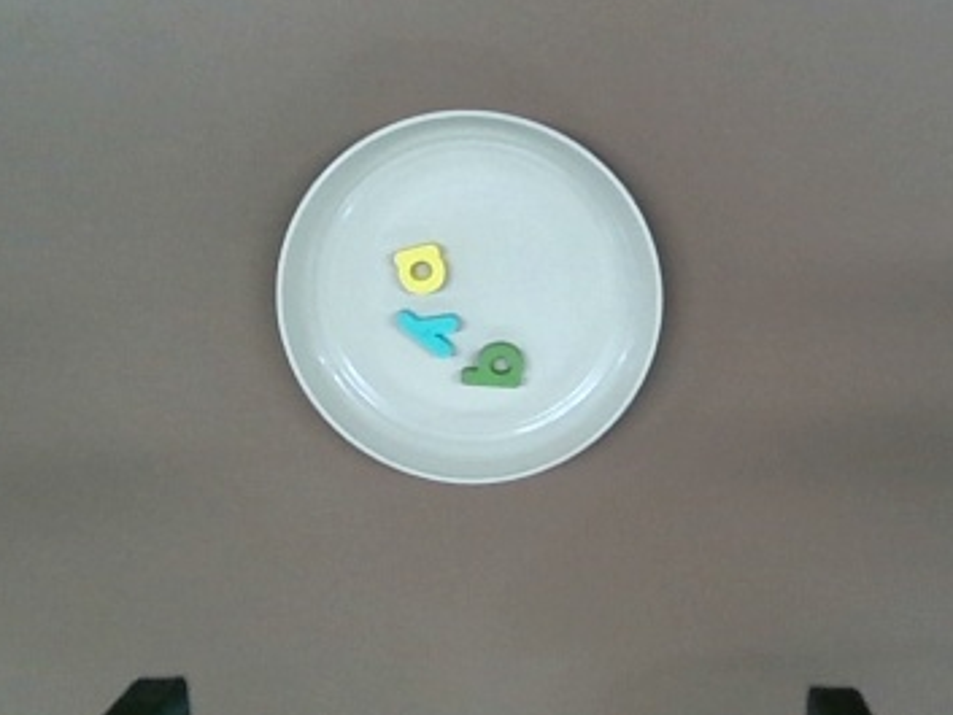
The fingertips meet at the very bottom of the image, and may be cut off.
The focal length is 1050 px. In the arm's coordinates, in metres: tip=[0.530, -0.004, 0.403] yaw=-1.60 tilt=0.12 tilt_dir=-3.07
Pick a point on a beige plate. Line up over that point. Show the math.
Beige plate: at (543, 217)
Going straight down, the gripper lands at: (538, 263)
Offset right in the image ≈ 0.003 m
Offset up in the image ≈ 0.025 m
Image right, in the arm's axes = (cos(yaw), sin(yaw)) = (cos(-1.60), sin(-1.60)) = (-0.029, -1.000)
Image up, in the arm's axes = (-sin(yaw), cos(yaw)) = (1.000, -0.029)
Move = offset right × image right + offset up × image up = 0.003 × (-0.029, -1.000) + 0.025 × (1.000, -0.029) = (0.025, -0.004) m
Target = tip + move = (0.530, -0.004) + (0.025, -0.004) = (0.555, -0.008) m
Distance to move = √(0.025² + (-0.004)²) = 0.025 m
Lined up before moving (within 0.02 m)? 0.025 ≥ 0.02, so no
